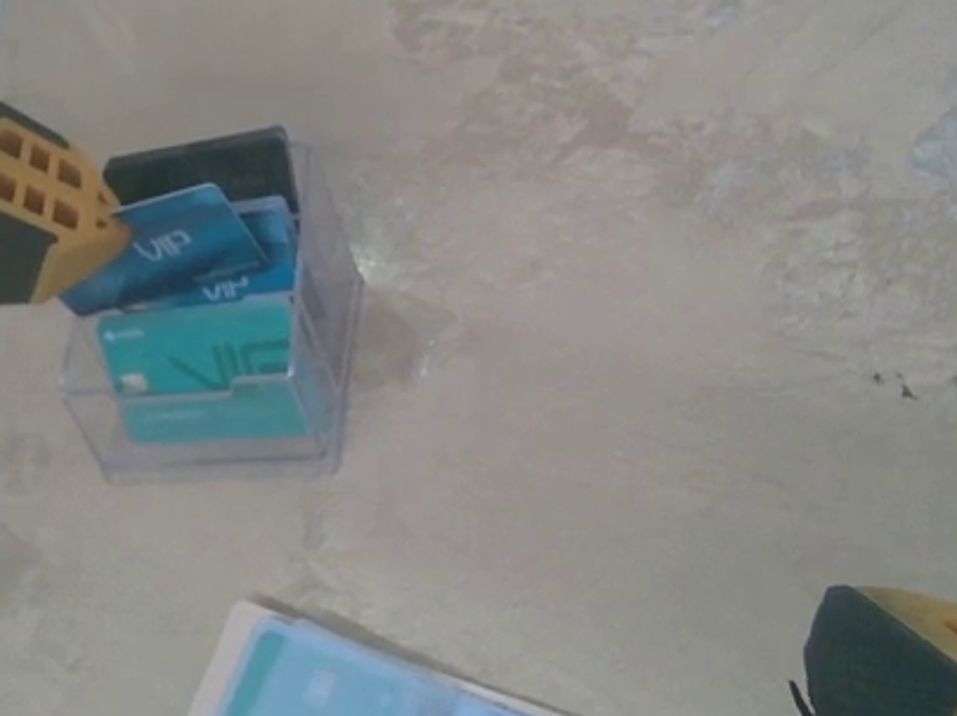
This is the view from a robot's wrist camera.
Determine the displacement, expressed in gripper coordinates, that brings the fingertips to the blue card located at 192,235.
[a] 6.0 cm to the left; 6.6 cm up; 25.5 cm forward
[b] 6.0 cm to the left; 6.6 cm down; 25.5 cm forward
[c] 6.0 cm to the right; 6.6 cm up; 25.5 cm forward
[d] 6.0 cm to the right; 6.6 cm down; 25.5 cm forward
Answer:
[b] 6.0 cm to the left; 6.6 cm down; 25.5 cm forward
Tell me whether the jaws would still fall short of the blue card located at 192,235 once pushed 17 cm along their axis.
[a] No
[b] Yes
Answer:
[b] Yes
